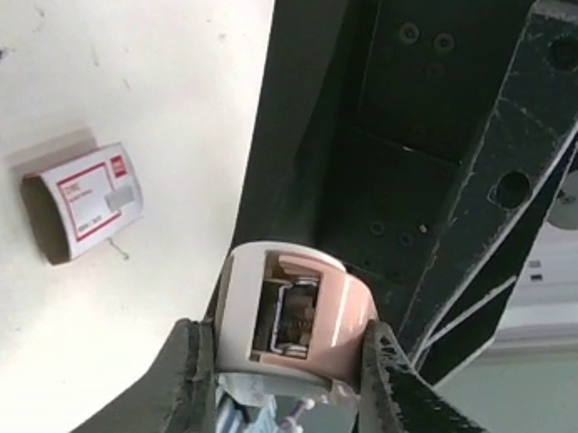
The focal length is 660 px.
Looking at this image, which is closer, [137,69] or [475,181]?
[475,181]

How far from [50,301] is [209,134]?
219mm

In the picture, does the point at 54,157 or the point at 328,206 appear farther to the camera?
the point at 54,157

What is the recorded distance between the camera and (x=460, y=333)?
19.5 centimetres

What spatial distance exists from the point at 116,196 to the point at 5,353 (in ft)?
0.308

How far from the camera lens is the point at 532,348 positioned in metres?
0.764

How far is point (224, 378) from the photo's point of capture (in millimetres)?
104

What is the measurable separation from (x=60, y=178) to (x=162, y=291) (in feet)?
0.384

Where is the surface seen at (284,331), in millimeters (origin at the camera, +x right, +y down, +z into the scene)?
(-1, 23, 130)

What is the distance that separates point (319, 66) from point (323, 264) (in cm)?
6.0

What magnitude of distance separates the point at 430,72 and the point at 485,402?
2.697 feet

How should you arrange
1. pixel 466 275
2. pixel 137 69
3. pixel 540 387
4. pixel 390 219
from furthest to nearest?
1. pixel 540 387
2. pixel 137 69
3. pixel 390 219
4. pixel 466 275

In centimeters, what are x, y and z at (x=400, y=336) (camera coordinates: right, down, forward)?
(2.7, 2.9, 15.8)

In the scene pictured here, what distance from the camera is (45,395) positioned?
10.41 inches

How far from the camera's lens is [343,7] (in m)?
0.166

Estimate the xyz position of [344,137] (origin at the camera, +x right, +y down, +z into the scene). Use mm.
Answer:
(16, -22, 187)

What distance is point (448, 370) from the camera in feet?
0.626

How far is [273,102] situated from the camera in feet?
0.570

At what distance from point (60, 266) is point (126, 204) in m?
0.048

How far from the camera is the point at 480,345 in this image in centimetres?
19.8

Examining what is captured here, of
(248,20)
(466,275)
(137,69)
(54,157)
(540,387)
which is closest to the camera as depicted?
(466,275)

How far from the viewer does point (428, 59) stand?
6.66 inches

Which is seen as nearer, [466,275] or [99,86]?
[466,275]
